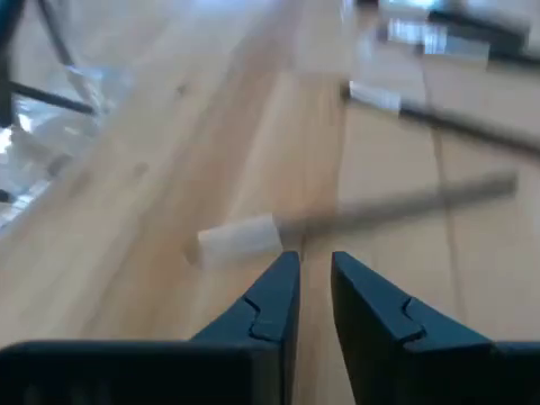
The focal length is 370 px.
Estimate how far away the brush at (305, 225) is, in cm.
15.5
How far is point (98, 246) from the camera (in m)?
0.141
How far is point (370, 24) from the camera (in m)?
0.282
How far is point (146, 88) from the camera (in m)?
0.223
